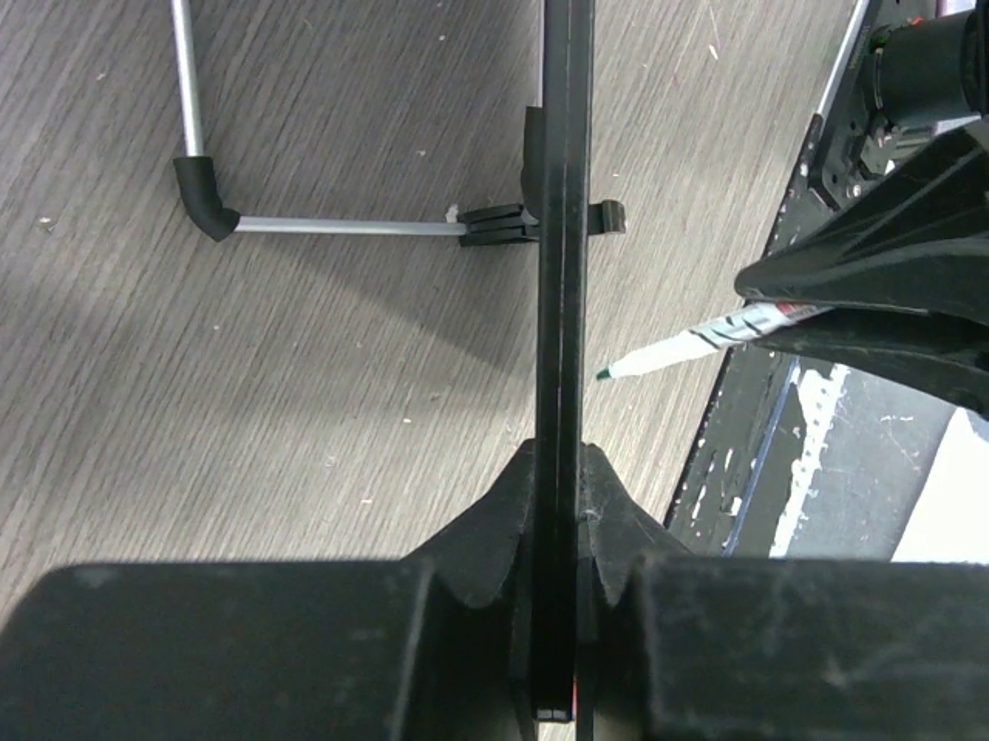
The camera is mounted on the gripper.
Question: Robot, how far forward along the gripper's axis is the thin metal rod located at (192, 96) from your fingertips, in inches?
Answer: Around 4.5 in forward.

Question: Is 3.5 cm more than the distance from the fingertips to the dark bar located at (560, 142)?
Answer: no

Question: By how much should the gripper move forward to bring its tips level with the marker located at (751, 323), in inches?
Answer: The marker located at (751, 323) is 2.7 in ahead.

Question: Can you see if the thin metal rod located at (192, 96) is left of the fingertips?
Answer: yes

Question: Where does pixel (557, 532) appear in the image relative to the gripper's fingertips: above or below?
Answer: Pixel (557, 532) appears below the gripper's fingertips in the image.

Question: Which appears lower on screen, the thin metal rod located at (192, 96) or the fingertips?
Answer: In the picture, the fingertips appear lower than the thin metal rod located at (192, 96).

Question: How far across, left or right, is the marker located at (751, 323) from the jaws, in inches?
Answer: It's 2.4 in right.

